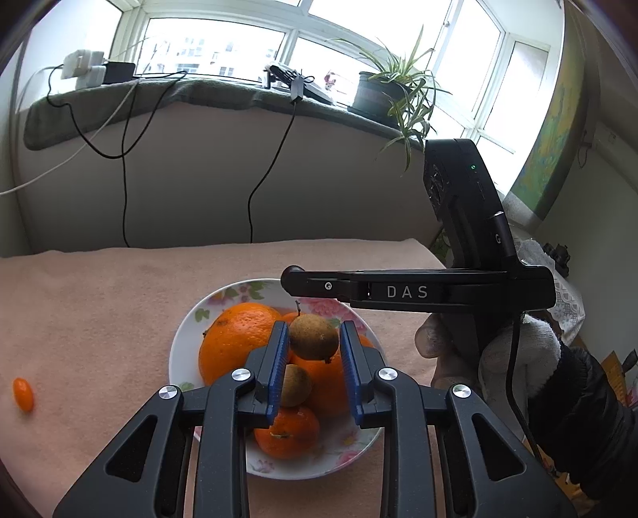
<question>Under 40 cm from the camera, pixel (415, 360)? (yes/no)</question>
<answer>yes</answer>
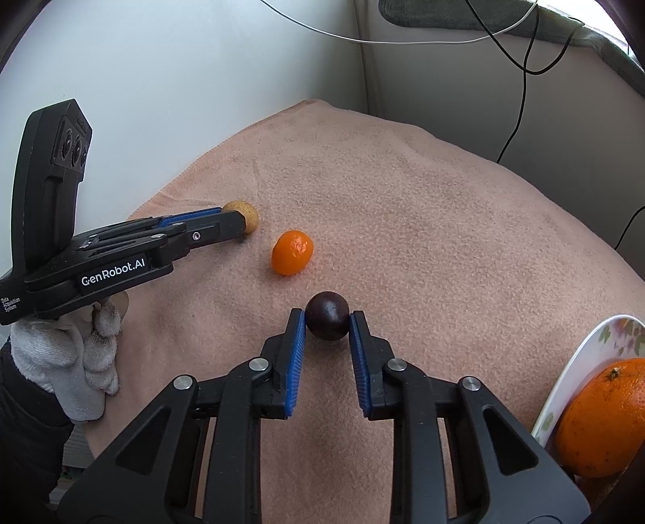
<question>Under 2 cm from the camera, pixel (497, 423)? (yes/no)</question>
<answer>no</answer>
